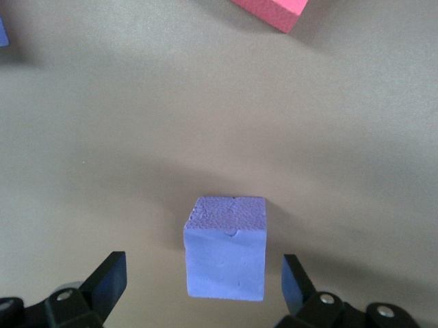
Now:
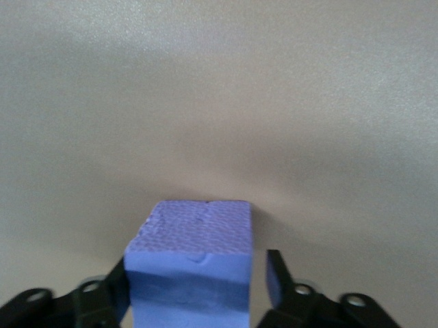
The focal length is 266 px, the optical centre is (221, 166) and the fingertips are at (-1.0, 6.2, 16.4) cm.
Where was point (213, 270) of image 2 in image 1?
[241, 241]
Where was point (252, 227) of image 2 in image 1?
[267, 215]
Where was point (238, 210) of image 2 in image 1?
[256, 203]
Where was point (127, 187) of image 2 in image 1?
[176, 186]
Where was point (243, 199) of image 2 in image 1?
[260, 196]
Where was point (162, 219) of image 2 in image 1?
[204, 209]
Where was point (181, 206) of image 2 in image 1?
[216, 200]
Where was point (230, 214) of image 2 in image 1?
[251, 206]
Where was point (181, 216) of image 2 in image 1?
[216, 207]
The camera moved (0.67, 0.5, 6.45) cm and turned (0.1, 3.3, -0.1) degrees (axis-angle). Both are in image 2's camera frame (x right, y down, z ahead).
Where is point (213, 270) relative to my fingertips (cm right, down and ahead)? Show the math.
Same point in image 1: (241, 241)
Lens distortion: small
Corrected for the turn = (241, 241) rotated by (-0.1, -3.3, 0.1) degrees = (226, 241)
Disparity in y = 241 - 270 = -29 px
Pixels from centre = 241 - 166 = 75 px
Depth = (focal length * move down - pixels from centre * move ahead) / disparity = (266 * 0.5 - 75 * 6.45) / (-29) = (133 - 483.75) / (-29) = -350.75 / (-29) = 12.1 cm
Right of the camera = (x - centre x) * depth / focal length = (213 - 221) * 12.1 / 266 = -0.4 cm
Down from the camera = (y - centre y) * depth / focal length = (270 - 166) * 12.1 / 266 = 4.7 cm
From the fingertips = (right, down, depth) - fingertips = (-0.4, 4.7, 12.1) - (-1.0, 6.2, 16.4) = (0.6, -1.5, -4.3) cm
Would the fingertips close on that exact spot? no
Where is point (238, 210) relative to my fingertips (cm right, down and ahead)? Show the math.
Same point in image 1: (256, 203)
Lens distortion: small
Corrected for the turn = (256, 203) rotated by (-0.1, -3.3, 0.1) degrees = (240, 203)
Disparity in y = 203 - 210 = -7 px, too small to triangulate
Estimated depth ~ 15.4 cm
Right of the camera = (x - centre x) * depth / focal length = (238 - 221) * 15.4 / 266 = 1.0 cm
Down from the camera = (y - centre y) * depth / focal length = (210 - 166) * 15.4 / 266 = 2.5 cm
From the fingertips = (right, down, depth) - fingertips = (1.0, 2.5, 15.4) - (-1.0, 6.2, 16.4) = (2.0, -3.7, -1.0) cm
Would the fingertips close on that exact spot? no
